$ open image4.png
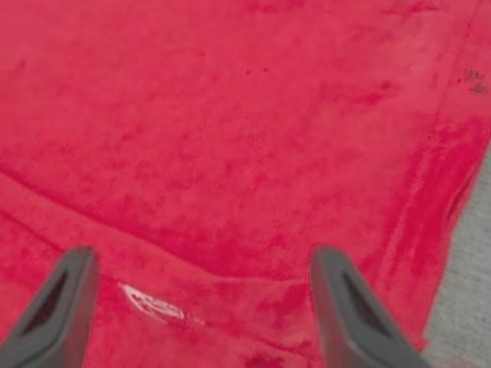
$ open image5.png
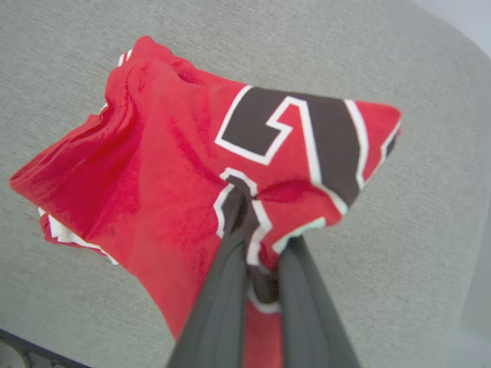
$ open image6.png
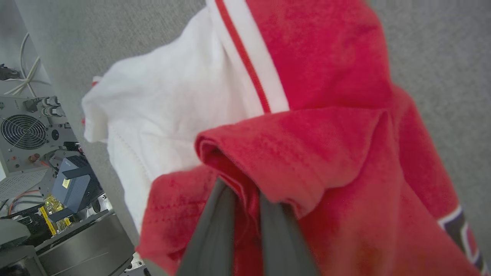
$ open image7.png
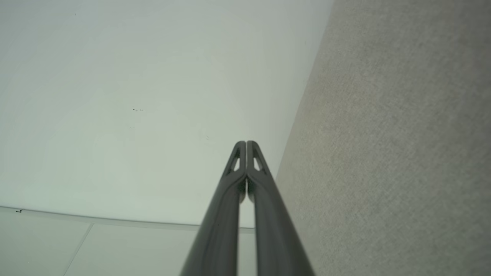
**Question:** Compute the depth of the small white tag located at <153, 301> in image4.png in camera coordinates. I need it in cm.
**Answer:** 15.1

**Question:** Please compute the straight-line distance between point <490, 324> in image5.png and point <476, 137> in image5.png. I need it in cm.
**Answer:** 69.0

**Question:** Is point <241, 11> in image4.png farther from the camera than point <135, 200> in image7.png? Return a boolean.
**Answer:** false

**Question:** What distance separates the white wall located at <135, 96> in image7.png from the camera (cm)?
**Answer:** 61.4

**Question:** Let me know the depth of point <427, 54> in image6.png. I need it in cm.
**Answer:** 8.4

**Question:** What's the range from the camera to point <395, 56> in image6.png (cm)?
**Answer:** 8.6

